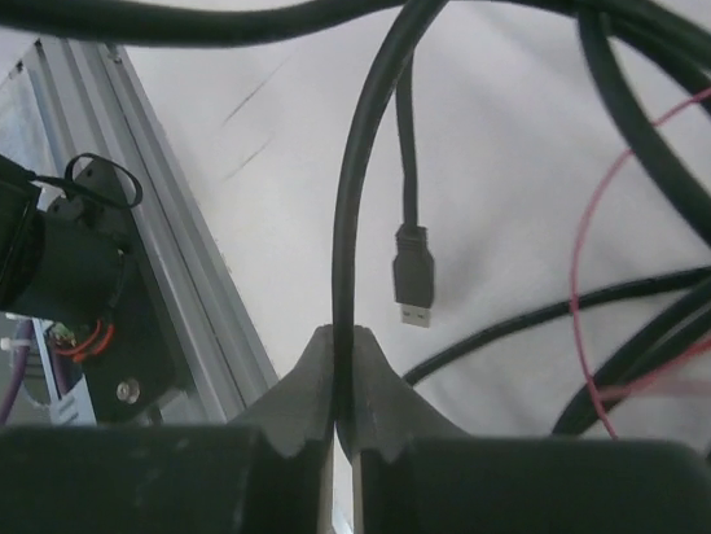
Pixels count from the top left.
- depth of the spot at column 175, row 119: 35.8 cm
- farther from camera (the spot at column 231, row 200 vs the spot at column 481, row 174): the spot at column 231, row 200
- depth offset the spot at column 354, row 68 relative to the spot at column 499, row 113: 5.0 cm
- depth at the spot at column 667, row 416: 17.7 cm
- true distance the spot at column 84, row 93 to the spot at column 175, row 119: 12.9 cm
